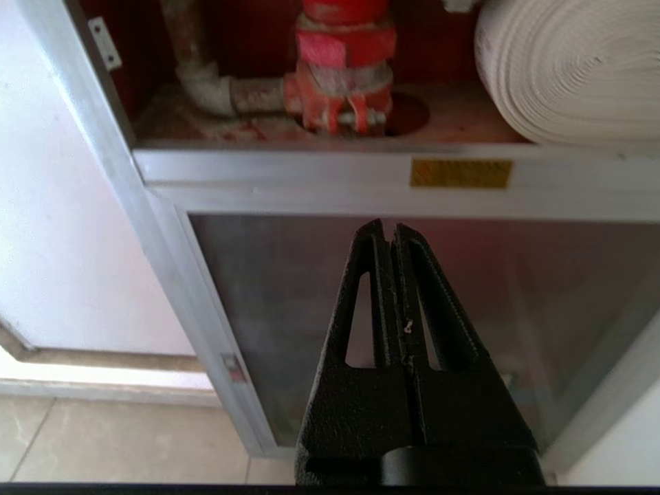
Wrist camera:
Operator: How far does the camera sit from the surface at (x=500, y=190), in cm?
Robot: 42.2 centimetres
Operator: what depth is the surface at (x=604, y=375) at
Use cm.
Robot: 64.4 centimetres
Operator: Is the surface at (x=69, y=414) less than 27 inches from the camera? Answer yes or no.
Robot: no
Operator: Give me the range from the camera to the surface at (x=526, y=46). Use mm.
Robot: 361 millimetres
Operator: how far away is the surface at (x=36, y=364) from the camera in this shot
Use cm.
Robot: 120.2 centimetres
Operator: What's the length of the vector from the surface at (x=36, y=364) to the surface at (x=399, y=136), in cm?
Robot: 120.6 centimetres
